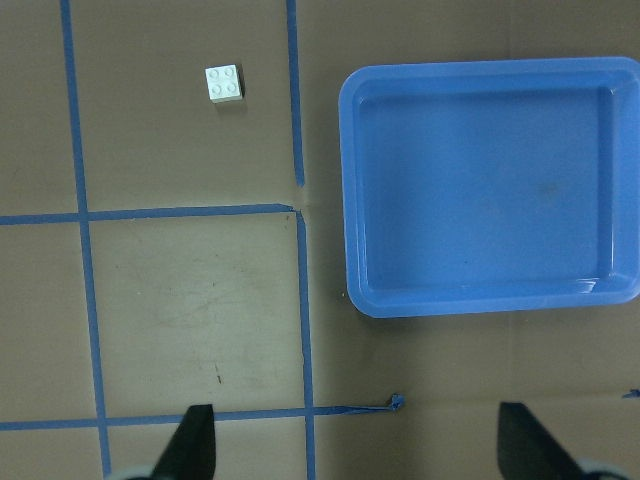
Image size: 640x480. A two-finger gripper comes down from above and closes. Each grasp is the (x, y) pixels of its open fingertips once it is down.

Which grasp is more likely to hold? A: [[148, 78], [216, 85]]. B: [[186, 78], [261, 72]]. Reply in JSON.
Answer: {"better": "B", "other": "finger_hits_object"}

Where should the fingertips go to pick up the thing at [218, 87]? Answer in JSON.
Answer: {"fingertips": [[199, 88], [250, 81]]}

